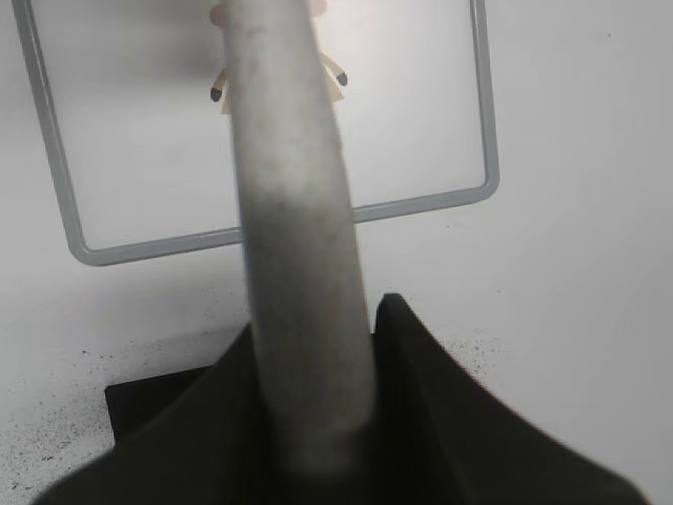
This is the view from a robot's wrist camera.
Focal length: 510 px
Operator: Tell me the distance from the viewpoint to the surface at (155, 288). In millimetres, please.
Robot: 267
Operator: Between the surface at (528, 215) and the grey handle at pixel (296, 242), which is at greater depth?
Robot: surface at (528, 215)
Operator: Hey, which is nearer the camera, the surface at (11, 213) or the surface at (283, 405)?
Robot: surface at (283, 405)
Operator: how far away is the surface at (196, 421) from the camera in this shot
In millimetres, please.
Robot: 72
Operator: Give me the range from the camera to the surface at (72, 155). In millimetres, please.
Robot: 247
